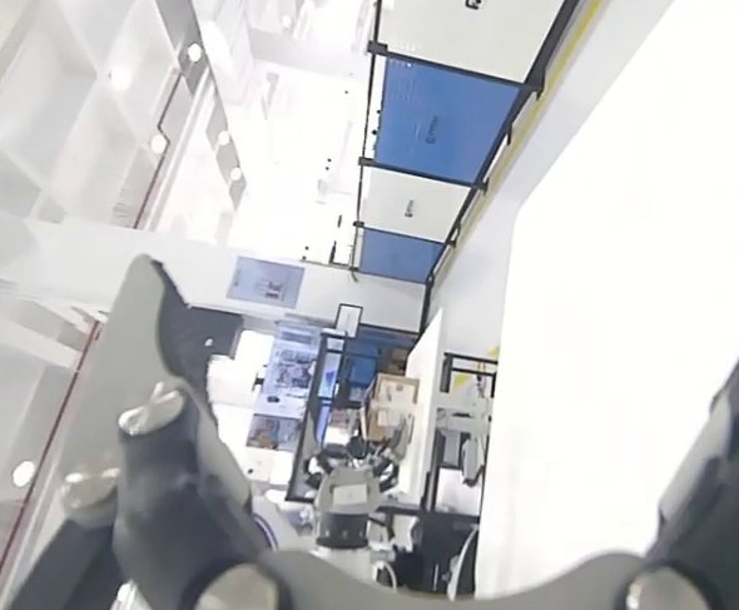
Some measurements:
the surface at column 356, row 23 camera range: 6.19 m
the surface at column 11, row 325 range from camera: 7.10 m
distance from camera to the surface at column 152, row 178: 7.58 m
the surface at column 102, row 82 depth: 6.99 m
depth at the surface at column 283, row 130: 6.72 m
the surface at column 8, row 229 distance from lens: 6.31 m
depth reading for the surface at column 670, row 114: 0.44 m
